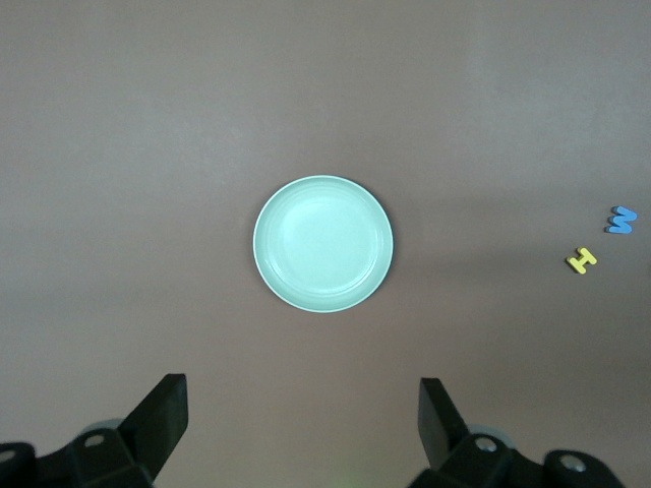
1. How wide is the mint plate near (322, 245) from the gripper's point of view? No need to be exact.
20 centimetres wide.
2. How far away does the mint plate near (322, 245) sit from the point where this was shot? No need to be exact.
Somewhere near 59 centimetres.
